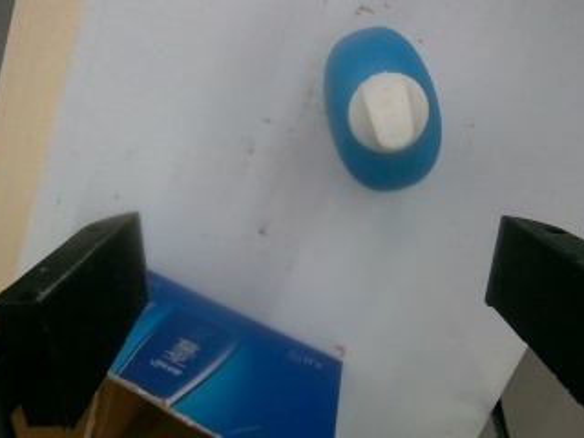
Question: What's the grasp width for the blue bottle near (x=384, y=114)? (in inches) Roughly is fine.
Answer: roughly 2 inches

Question: How far does the camera sit from the blue bottle near (x=384, y=114)? (in inches) Roughly is fine.
Answer: roughly 6 inches

Question: Give the true size of the blue bottle near (x=384, y=114) along its longest axis. (in inches) Roughly is fine.
Answer: roughly 3 inches

